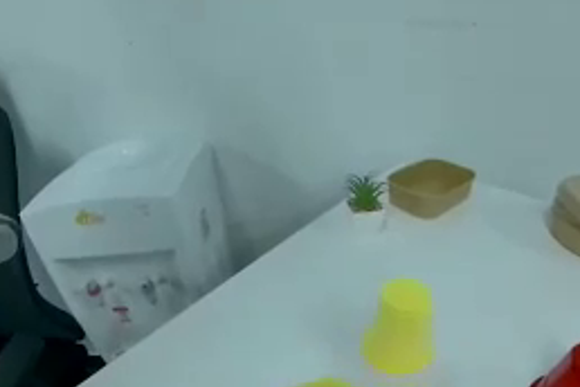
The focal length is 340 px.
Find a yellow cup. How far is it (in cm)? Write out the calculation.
Location: (401, 336)
Edges: (369, 327), (430, 327)
Size in pixels = 430 − 369 = 61 px
True size ≈ 5.7 cm
Depth = focal length × true size ÷ size in pixels = 340 × 5.7 ÷ 61 = 31.8 cm
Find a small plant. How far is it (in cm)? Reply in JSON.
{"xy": [365, 192], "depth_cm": 50.9}
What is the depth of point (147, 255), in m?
0.548
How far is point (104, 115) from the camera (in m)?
0.672
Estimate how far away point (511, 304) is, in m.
0.394
